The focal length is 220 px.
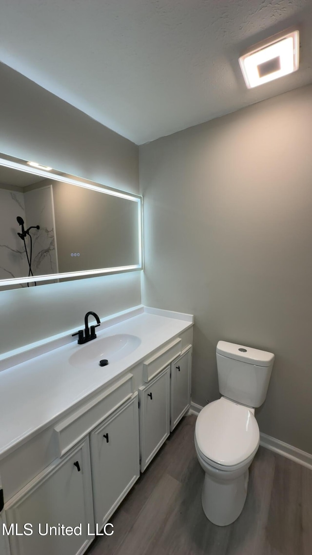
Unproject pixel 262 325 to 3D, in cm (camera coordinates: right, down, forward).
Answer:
(77, 35, 157)

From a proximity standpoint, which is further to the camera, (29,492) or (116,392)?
(116,392)

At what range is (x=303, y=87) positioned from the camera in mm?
1296

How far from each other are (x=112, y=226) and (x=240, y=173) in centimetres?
104

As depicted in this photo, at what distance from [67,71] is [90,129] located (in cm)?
39

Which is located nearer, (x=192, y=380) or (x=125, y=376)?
(x=125, y=376)

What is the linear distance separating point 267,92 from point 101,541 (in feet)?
8.86

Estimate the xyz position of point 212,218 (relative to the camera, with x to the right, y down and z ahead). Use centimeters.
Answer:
(44, -45, 169)

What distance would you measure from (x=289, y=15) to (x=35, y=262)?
165 cm

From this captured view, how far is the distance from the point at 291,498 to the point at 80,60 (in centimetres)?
275

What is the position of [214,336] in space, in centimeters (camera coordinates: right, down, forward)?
(48, 48, 180)

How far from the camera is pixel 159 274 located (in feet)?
6.70

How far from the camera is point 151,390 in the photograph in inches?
55.2

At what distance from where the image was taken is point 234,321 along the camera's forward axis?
1.69 m

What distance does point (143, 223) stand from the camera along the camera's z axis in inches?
81.8

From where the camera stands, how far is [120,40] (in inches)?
39.9

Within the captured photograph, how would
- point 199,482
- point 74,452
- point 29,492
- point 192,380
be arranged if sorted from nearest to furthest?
point 29,492, point 74,452, point 199,482, point 192,380

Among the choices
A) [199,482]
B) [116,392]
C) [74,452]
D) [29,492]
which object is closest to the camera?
[29,492]

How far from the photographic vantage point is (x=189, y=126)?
1.71m

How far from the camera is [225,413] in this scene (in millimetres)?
1407

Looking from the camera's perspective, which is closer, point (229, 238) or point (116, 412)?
point (116, 412)

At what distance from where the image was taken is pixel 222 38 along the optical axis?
3.31 ft

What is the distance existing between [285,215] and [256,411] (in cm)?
146
